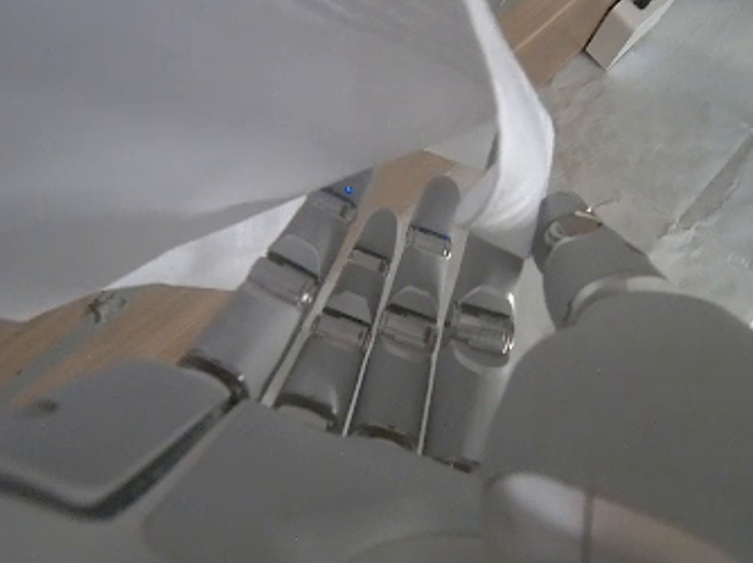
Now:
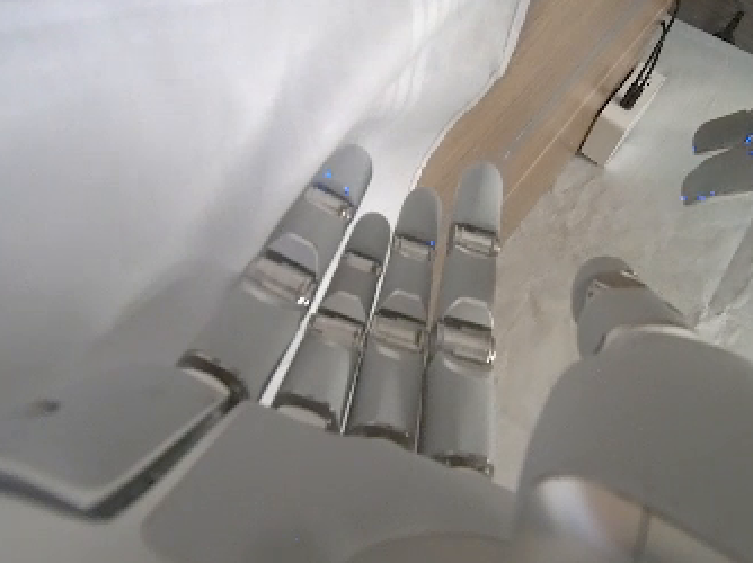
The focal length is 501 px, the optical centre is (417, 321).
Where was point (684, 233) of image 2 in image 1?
[671, 148]
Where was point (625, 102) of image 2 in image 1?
[639, 0]
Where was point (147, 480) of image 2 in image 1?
on the gripper
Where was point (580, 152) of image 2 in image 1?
[585, 49]
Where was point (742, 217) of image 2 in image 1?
[731, 142]
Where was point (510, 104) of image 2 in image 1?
out of view
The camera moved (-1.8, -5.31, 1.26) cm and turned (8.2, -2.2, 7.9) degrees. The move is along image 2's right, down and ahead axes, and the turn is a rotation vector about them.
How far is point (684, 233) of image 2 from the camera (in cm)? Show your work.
Match in image 1: (671, 148)
Lens distortion: small, but non-square pixels can throw off triangulation
Depth by eye ≈ 66.0 cm
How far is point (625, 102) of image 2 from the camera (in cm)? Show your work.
Match in image 1: (639, 0)
Lens distortion: small, but non-square pixels can throw off triangulation
Depth by eye ≈ 69.6 cm
